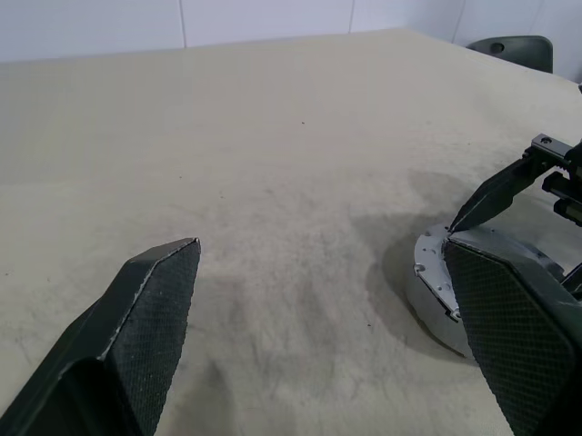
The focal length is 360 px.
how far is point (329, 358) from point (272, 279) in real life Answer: Approx. 0.065 m
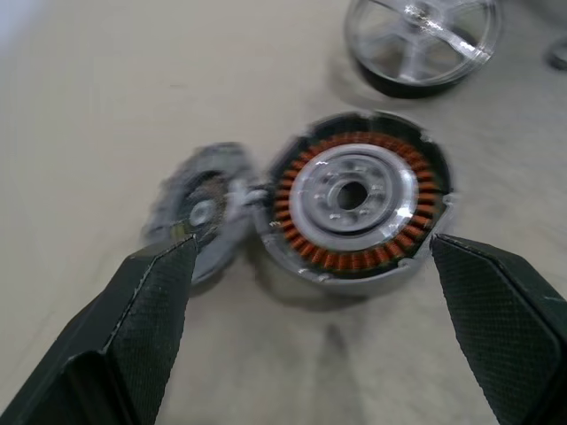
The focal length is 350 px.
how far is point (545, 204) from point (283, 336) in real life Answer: Approx. 0.133 m
